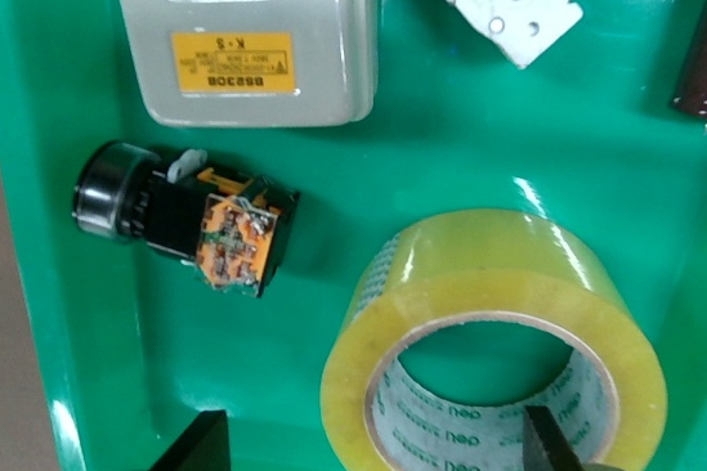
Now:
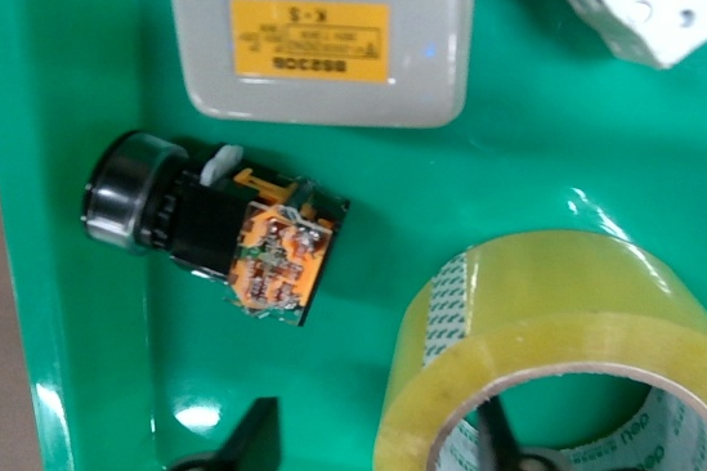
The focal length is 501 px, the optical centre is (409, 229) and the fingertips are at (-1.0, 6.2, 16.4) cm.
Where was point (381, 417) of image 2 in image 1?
[324, 368]
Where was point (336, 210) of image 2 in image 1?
[285, 200]
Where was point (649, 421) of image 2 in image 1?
[573, 374]
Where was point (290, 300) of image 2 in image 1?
[249, 276]
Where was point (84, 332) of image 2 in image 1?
[82, 312]
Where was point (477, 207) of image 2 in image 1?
[410, 194]
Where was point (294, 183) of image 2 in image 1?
[251, 179]
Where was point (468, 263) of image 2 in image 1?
[399, 239]
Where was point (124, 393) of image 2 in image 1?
[120, 367]
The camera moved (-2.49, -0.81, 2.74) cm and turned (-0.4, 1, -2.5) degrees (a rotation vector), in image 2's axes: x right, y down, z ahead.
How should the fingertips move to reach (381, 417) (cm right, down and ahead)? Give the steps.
Match in image 1: (324, 368)
Lens distortion: small
Without the rotation = (324, 368) rotated by (0.4, -1, 2.5) degrees = (309, 361)
Parallax in x = 309 - 381 = -72 px
Pixels from centre = 309 - 409 = -100 px
Depth = (focal length · move right - pixels from centre · move ahead) / parallax = (501 · (-2.49) - (-100) · 2.74) / (-72) = (-1247.49 - (-274)) / (-72) = -973.49 / (-72) = 13.5 cm
Right of the camera = (x - centre x) · depth / focal length = (381 - 409) · 13.5 / 501 = -0.8 cm
Down from the camera = (y - centre y) · depth / focal length = (417 - 229) · 13.5 / 501 = 5.1 cm
Offset = (right, down, depth) - fingertips = (-0.8, 5.1, 13.5) - (-1.0, 6.2, 16.4) = (0.2, -1.1, -2.9) cm
Between the fingers? maybe
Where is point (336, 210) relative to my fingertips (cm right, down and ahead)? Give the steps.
Match in image 1: (285, 200)
Lens distortion: small
Without the rotation = (285, 200) rotated by (0.4, -1, 2.5) degrees = (277, 191)
Parallax in x = 277 - 336 = -59 px
Pixels from centre = 277 - 409 = -132 px
Depth = (focal length · move right - pixels from centre · move ahead) / parallax = (501 · (-2.49) - (-132) · 2.74) / (-59) = (-1247.49 - (-361.68)) / (-59) = -885.81 / (-59) = 15.0 cm
Right of the camera = (x - centre x) · depth / focal length = (336 - 409) · 15.0 / 501 = -2.2 cm
Down from the camera = (y - centre y) · depth / focal length = (210 - 229) · 15.0 / 501 = -0.6 cm
Offset = (right, down, depth) - fingertips = (-2.2, -0.6, 15.0) - (-1.0, 6.2, 16.4) = (-1.2, -6.8, -1.4) cm
Between the fingers? no
